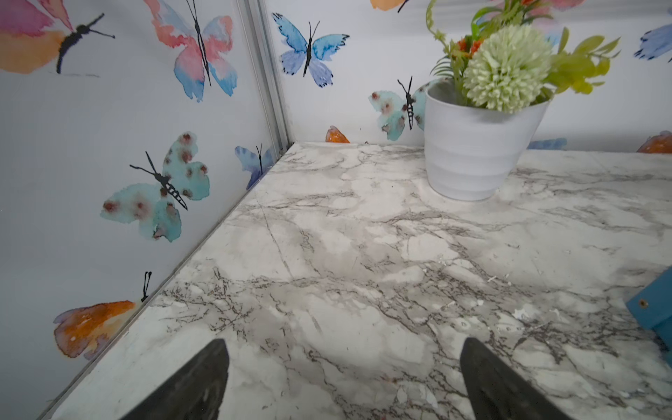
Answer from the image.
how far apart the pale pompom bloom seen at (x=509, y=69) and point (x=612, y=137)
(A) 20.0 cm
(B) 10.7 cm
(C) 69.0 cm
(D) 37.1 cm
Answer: (D) 37.1 cm
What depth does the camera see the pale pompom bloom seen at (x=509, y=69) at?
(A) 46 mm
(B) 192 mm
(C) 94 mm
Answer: (B) 192 mm
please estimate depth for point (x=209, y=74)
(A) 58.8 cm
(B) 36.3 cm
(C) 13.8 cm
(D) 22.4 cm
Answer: (B) 36.3 cm
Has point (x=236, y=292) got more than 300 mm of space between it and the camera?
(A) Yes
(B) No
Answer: (B) No
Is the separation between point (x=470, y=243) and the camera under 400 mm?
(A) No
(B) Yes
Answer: (B) Yes
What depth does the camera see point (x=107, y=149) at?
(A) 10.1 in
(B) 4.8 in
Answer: (A) 10.1 in
